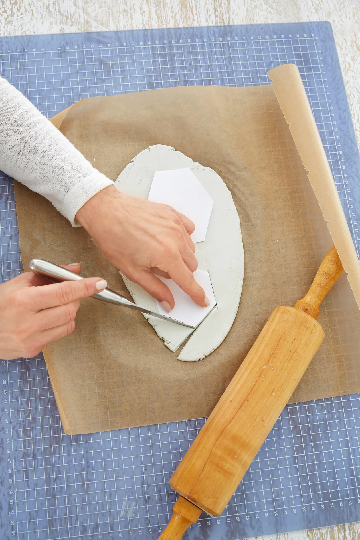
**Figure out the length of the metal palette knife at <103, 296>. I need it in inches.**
7.4 inches

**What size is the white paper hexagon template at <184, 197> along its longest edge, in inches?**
3.6 inches

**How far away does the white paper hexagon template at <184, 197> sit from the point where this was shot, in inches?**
23.3 inches

